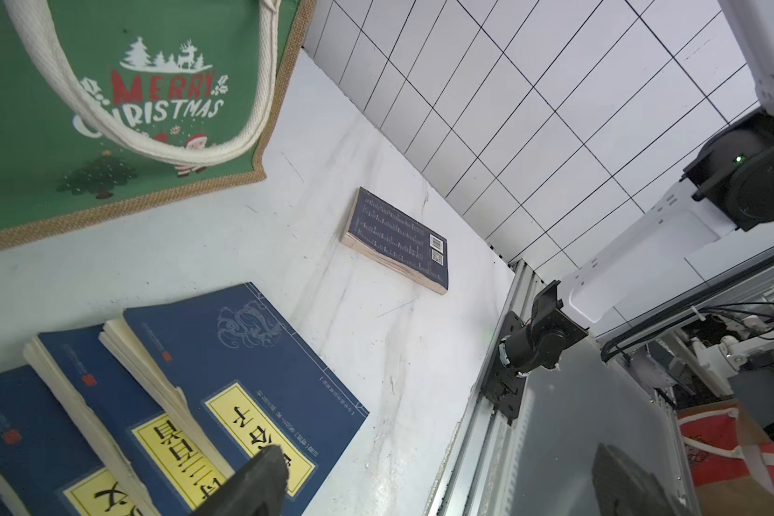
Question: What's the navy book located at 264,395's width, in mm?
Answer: Best guess: 115 mm.

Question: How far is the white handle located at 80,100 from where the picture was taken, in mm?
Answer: Roughly 171 mm.

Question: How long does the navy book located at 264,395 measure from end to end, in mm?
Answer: About 181 mm, I think.

